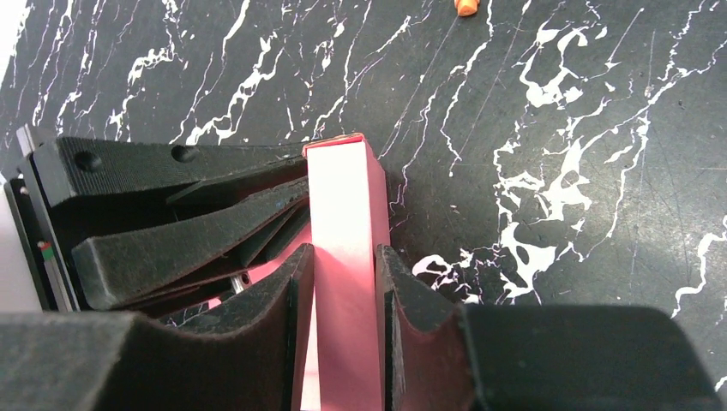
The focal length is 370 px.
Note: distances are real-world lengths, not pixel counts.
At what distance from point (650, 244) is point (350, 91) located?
0.586ft

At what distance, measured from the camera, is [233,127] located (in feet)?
0.916

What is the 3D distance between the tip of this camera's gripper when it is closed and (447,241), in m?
0.076

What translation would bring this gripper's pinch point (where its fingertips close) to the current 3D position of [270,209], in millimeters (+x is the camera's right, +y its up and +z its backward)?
(-32, 18, -11)

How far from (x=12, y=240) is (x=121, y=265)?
3.8 centimetres

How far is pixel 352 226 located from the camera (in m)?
0.144

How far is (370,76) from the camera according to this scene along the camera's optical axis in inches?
9.03

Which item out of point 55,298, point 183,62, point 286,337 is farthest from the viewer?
point 183,62

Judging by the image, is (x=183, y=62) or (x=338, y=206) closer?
(x=338, y=206)

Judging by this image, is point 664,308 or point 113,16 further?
point 113,16

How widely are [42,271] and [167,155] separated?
5.6 centimetres

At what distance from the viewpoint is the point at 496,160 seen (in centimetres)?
19.4

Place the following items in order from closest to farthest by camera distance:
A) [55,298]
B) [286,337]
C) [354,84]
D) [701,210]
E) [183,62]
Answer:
[286,337], [55,298], [701,210], [354,84], [183,62]

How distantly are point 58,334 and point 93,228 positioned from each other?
0.387 ft

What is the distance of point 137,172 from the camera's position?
0.133 m

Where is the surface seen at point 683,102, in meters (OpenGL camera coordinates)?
(0.140, 0.047, -0.161)

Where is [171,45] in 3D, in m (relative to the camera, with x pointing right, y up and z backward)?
(-0.166, 0.141, -0.316)

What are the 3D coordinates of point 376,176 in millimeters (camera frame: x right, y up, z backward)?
(6, 15, -175)

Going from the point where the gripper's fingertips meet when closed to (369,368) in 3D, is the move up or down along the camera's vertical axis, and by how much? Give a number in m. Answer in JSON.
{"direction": "down", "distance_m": 0.041}

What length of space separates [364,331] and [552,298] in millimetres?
101

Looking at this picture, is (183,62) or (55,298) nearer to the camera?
(55,298)

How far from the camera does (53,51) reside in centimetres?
40.6

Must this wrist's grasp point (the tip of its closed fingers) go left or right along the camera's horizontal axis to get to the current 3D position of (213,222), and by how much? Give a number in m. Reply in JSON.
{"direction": "left", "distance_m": 0.052}

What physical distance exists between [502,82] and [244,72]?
185mm

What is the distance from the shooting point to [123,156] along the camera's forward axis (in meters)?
0.132

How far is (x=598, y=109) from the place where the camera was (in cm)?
17.5

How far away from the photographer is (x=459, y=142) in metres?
0.204
